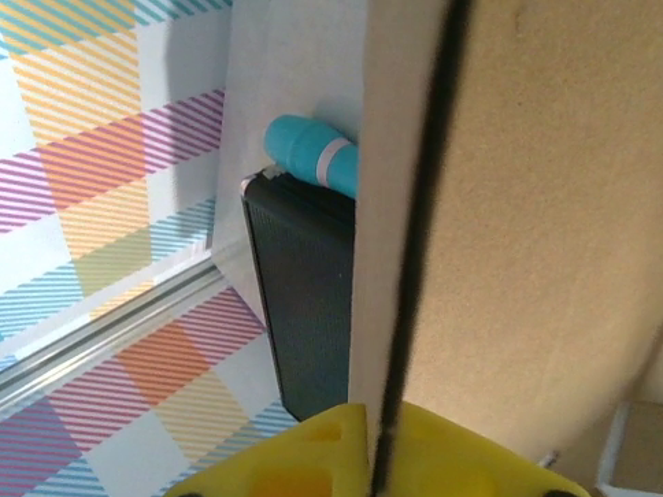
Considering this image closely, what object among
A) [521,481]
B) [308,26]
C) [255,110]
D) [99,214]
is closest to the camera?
[521,481]

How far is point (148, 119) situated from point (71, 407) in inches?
15.28

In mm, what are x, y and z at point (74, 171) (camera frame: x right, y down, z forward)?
(-222, -67, 477)

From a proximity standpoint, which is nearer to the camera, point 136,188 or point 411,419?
point 411,419

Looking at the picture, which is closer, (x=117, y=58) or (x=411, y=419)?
(x=411, y=419)

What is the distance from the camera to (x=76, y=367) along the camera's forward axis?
0.692m

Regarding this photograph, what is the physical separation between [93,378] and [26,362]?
0.254ft

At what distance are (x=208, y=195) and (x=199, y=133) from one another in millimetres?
113

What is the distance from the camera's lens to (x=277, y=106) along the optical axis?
0.450 meters

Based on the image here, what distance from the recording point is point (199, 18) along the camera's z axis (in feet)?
1.407

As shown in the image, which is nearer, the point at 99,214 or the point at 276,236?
the point at 276,236

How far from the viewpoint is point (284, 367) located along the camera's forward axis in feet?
1.767

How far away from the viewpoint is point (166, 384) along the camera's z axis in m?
0.708

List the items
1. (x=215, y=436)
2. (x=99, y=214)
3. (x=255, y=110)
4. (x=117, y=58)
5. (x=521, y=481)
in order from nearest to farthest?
1. (x=521, y=481)
2. (x=117, y=58)
3. (x=255, y=110)
4. (x=99, y=214)
5. (x=215, y=436)

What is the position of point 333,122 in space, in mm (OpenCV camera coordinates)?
(2, -95, 402)

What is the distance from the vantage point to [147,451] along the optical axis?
66.3cm

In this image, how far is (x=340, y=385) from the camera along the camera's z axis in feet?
1.488

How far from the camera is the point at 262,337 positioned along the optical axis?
0.771 meters

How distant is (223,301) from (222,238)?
138 millimetres

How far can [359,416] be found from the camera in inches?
3.32

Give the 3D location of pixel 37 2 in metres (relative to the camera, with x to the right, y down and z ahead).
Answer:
(-0.183, -0.154, 0.340)

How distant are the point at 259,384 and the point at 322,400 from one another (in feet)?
0.827

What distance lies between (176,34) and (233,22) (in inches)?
1.86
